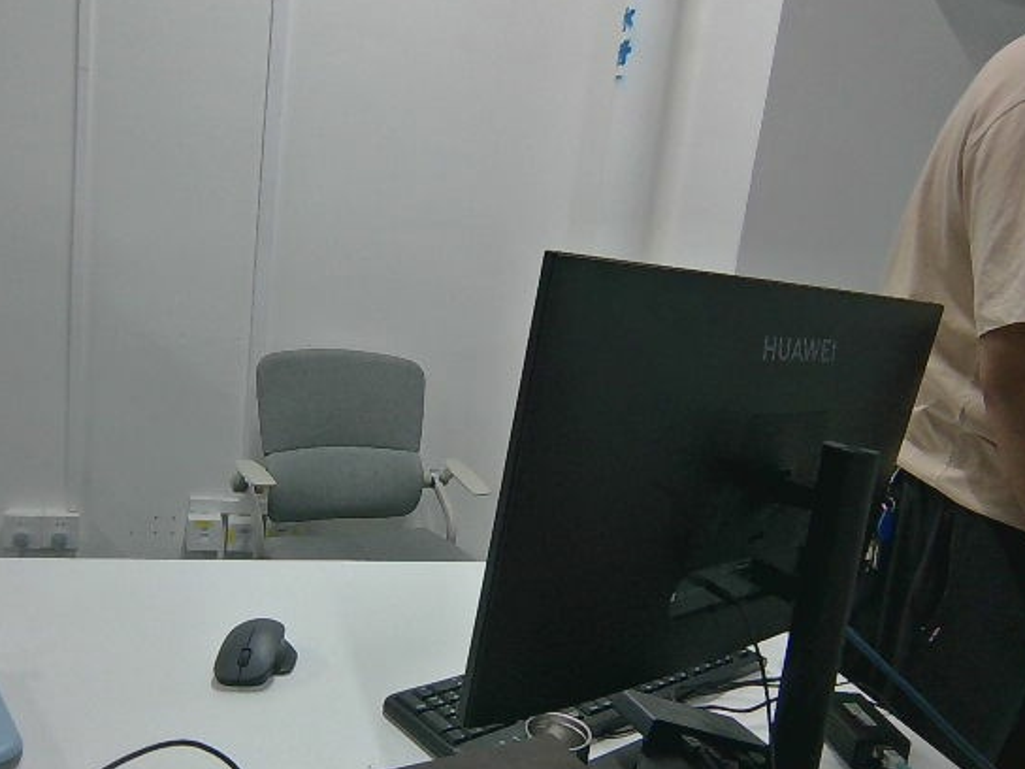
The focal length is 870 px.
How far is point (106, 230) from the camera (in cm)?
212.0
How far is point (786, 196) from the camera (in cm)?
187.2
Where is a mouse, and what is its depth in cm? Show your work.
Position in the image: (253, 653)
Endpoints: (219, 652), (296, 652)
Size in the image = 296 - 219 = 77 px
Real size ~ 7.7 cm
Depth = focal length * real size / size in the image = 870 * 7.7 / 77 = 87.0 cm
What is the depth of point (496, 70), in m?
2.283
